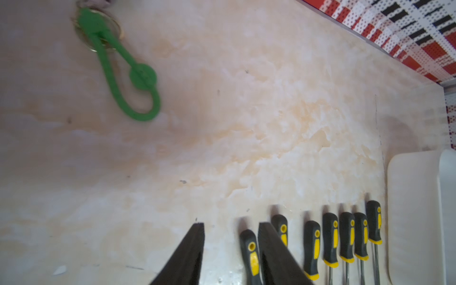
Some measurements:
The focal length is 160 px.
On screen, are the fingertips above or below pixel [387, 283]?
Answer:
Above.
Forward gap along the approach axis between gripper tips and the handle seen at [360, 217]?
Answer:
Roughly 102 mm.
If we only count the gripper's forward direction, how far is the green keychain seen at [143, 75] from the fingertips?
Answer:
Roughly 87 mm.
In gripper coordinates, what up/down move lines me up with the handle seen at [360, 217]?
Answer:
115 mm down.
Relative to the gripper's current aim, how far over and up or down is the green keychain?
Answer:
77 mm left / 72 mm up.
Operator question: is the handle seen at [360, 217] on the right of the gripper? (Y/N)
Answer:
Y.
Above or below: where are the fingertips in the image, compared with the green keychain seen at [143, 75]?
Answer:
Below.
